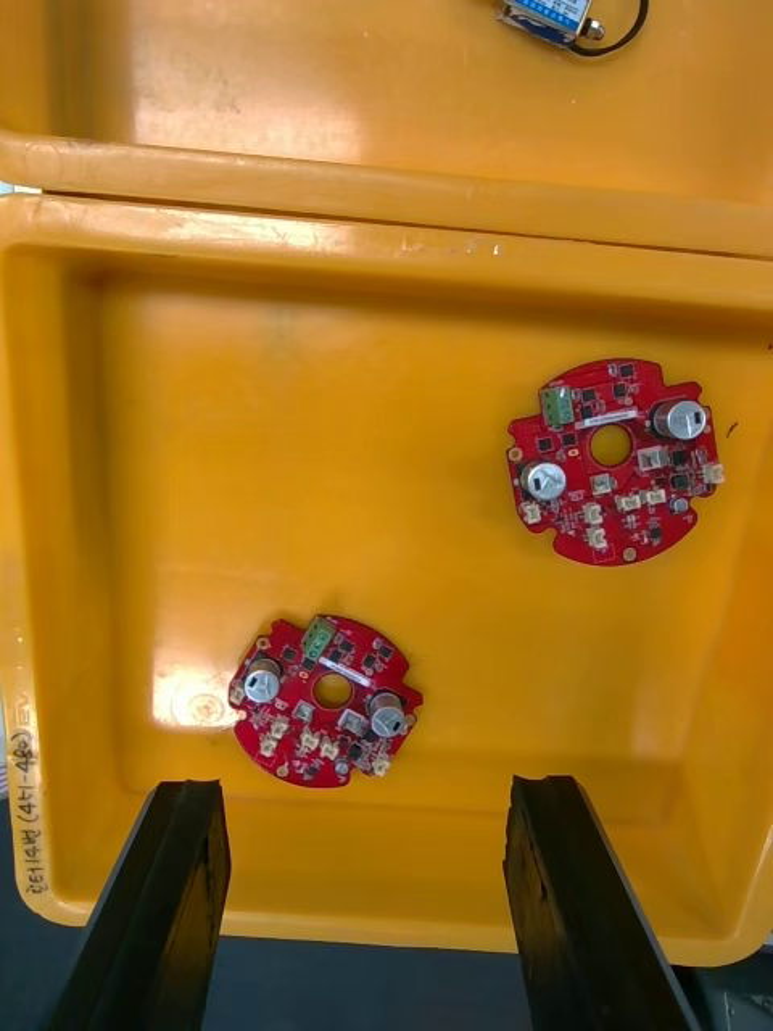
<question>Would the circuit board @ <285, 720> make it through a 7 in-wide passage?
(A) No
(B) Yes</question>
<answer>(B)</answer>
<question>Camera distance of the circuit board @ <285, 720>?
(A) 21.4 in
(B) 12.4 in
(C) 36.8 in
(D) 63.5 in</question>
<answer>(B)</answer>
